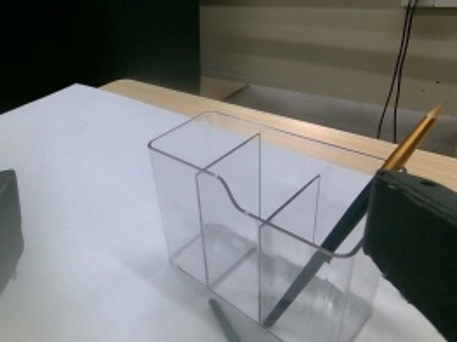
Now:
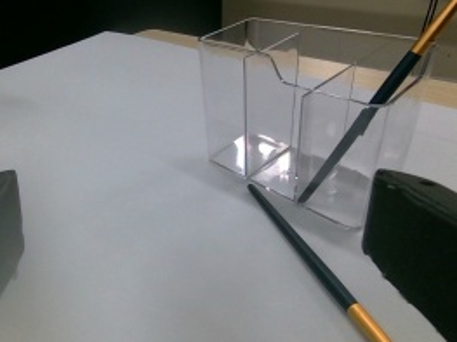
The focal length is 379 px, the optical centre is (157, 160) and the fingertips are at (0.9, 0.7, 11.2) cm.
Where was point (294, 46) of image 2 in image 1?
[252, 152]
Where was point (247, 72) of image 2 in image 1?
[200, 188]
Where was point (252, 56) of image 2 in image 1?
[203, 174]
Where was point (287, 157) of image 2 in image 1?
[251, 263]
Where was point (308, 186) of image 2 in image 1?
[275, 306]
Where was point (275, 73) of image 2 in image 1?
[229, 198]
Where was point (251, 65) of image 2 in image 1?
[203, 182]
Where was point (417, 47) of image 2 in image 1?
[387, 168]
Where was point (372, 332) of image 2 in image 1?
out of view
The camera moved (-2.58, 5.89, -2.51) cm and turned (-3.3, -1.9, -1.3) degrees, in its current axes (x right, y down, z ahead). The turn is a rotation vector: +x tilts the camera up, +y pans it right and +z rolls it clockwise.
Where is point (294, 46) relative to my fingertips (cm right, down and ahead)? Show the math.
In image 1: (252, 152)
Lens distortion: small
Corrected for the turn = (252, 152) rotated by (3.3, 1.9, 1.3) degrees = (266, 132)
Disparity in y = 132 - 46 = 86 px
Pixels from centre = 132 - 160 = -28 px
Depth = (focal length * move down - pixels from centre * move ahead) / disparity = (379 * 5.89 - (-28) * (-2.51)) / 86 = (2232.31 - 70.28) / 86 = 2162.03 / 86 = 25.1 cm
Right of the camera = (x - centre x) * depth / focal length = (294 - 157) * 25.1 / 379 = 9.1 cm
Down from the camera = (y - centre y) * depth / focal length = (46 - 160) * 25.1 / 379 = -7.5 cm
From the fingertips = (right, down, depth) - fingertips = (9.1, -7.5, 25.1) - (0.9, 0.7, 11.2) = (8.2, -8.2, 13.9) cm
If I closed now, would that point be between the fingertips? no
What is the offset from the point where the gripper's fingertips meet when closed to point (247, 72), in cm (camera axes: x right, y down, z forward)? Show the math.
In image 1: (200, 188)
Lens distortion: small
Corrected for the turn = (200, 188) rotated by (3.3, 1.9, 1.3) degrees = (212, 167)
Disparity in y = 167 - 72 = 95 px
Pixels from centre = 167 - 160 = 7 px
Depth = (focal length * move down - pixels from centre * move ahead) / disparity = (379 * 5.89 - 7 * (-2.51)) / 95 = (2232.31 - (-17.57)) / 95 = 2249.88 / 95 = 23.7 cm
Right of the camera = (x - centre x) * depth / focal length = (247 - 157) * 23.7 / 379 = 5.6 cm
Down from the camera = (y - centre y) * depth / focal length = (72 - 160) * 23.7 / 379 = -5.5 cm
From the fingertips = (right, down, depth) - fingertips = (5.6, -5.5, 23.7) - (0.9, 0.7, 11.2) = (4.7, -6.2, 12.5) cm
If I closed now, would that point be between the fingertips? no
